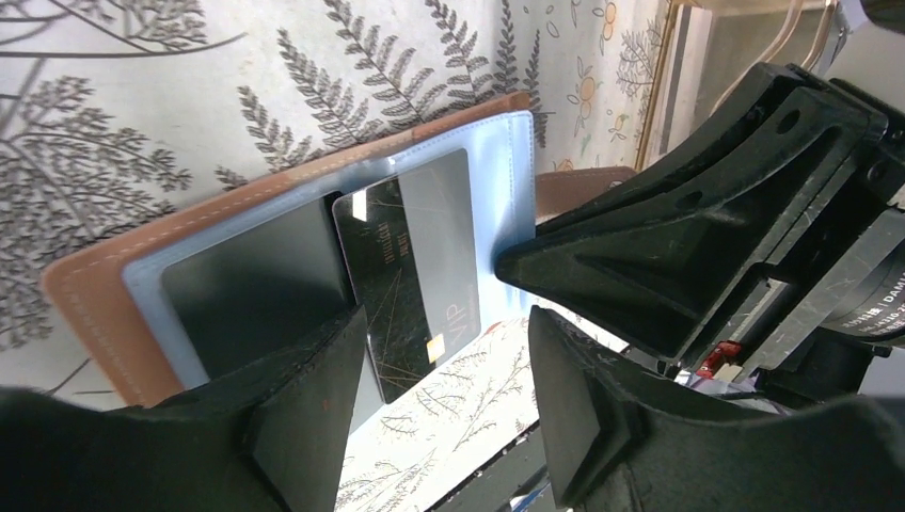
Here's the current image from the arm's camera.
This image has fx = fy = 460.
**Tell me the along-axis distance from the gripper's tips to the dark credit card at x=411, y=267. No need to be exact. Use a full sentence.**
Looking down the gripper's axis, the fingertips are behind the dark credit card at x=411, y=267 by 2 cm.

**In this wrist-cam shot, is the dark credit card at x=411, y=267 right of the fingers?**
no

